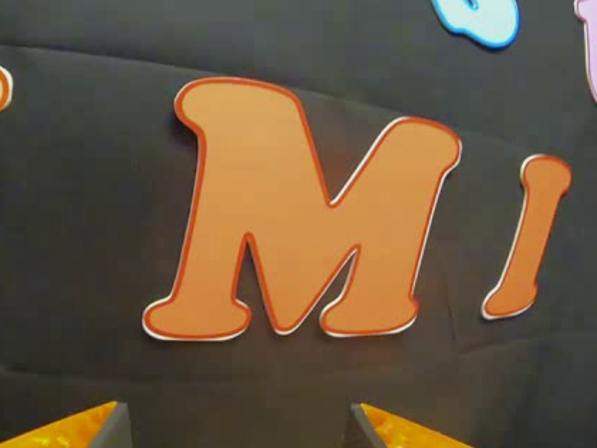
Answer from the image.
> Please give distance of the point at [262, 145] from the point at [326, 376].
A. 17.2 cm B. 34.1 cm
B
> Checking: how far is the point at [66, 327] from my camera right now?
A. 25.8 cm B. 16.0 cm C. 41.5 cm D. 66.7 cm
C
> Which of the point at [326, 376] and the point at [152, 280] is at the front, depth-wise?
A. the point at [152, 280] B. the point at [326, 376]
A
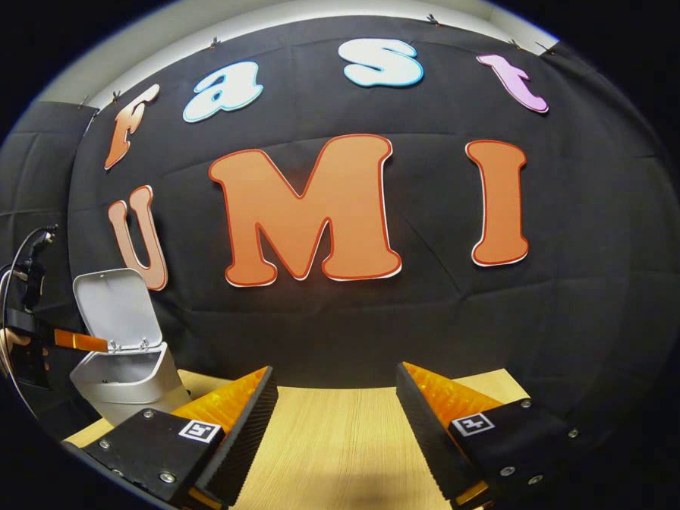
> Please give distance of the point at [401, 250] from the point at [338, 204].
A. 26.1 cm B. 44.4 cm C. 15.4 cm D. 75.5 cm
C
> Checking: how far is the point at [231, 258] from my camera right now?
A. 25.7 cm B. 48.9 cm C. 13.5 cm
B
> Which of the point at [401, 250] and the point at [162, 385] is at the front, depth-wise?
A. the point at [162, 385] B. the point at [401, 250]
A
